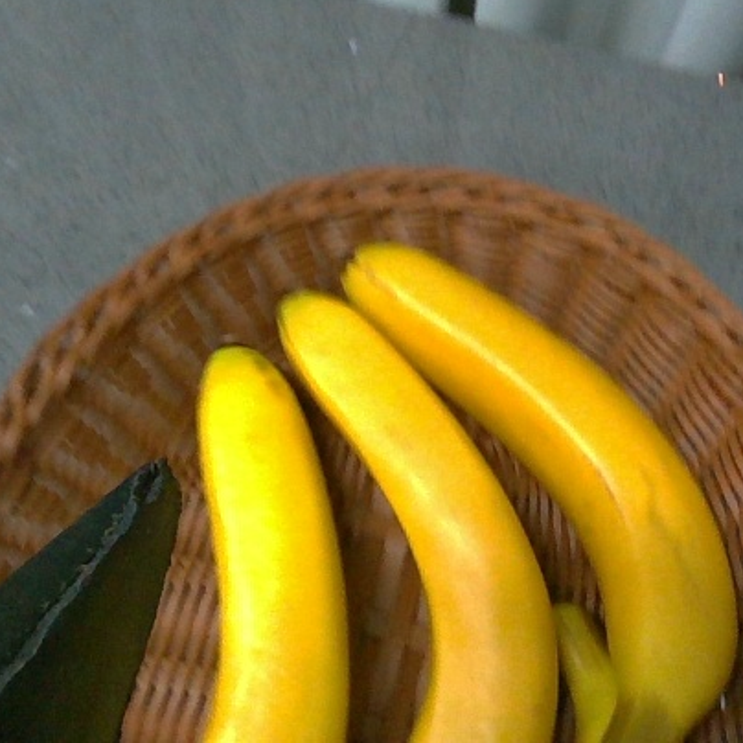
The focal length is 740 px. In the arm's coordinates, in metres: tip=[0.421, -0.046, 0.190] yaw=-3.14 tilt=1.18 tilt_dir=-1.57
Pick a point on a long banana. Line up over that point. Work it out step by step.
Long banana: pixel (282, 688)
Spot straight below the gripper: (396, 698)
Offset right in the picture: about -0.033 m
Offset up in the picture: about -0.005 m
Picture right, in the arm's axes = (cos(yaw), sin(yaw)) = (cos(-3.14), sin(-3.14)) = (-1.000, -0.002)
Picture up, in the arm's axes = (-sin(yaw), cos(yaw)) = (0.002, -1.000)
Move = offset right * picture right + offset up * picture up = -0.033 * (-1.000, -0.002) + (-0.005) * (0.002, -1.000) = (0.033, 0.005) m
New position = tip + move = (0.421, -0.046) + (0.033, 0.005) = (0.454, -0.041) m
Length of the move = sqrt(0.033^2 + 0.005^2) = 0.033 m
Lined up before the move (within 0.02 m)? 0.033 >= 0.02, so no
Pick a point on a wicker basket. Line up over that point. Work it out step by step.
Wicker basket: pixel (98, 403)
Spot straight below the gripper: (396, 698)
Offset right in the picture: about -0.102 m
Offset up in the picture: about 0.078 m
Picture right, in the arm's axes = (cos(yaw), sin(yaw)) = (cos(-3.14), sin(-3.14)) = (-1.000, -0.002)
Picture up, in the arm's axes = (-sin(yaw), cos(yaw)) = (0.002, -1.000)
Move = offset right * picture right + offset up * picture up = -0.102 * (-1.000, -0.002) + 0.078 * (0.002, -1.000) = (0.102, -0.078) m
New position = tip + move = (0.421, -0.046) + (0.102, -0.078) = (0.523, -0.124) m
Length of the move = sqrt(0.102^2 + (-0.078)^2) = 0.128 m
Lined up before the move (within 0.02 m)? 0.128 >= 0.02, so no
